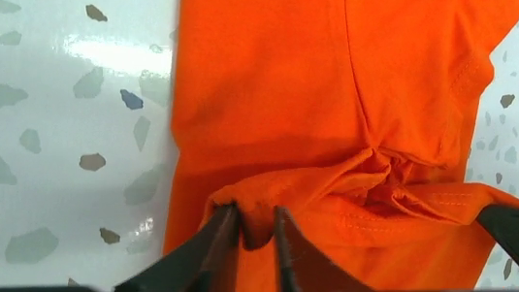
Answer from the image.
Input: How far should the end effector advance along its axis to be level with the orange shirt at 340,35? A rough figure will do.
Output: Around 10 centimeters.
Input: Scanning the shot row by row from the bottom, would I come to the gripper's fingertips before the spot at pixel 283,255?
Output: No.
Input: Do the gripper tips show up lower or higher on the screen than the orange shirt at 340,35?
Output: Lower.
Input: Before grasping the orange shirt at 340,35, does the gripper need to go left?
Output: No.
